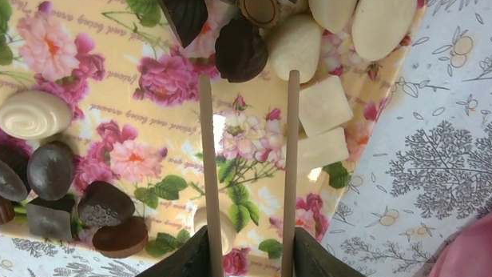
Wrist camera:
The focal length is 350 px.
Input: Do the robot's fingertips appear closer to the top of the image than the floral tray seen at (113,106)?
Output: no
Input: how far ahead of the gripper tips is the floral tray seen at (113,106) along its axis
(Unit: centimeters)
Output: approx. 8.1 cm
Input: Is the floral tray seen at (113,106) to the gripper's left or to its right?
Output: left
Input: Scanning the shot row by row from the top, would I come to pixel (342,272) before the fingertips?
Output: no
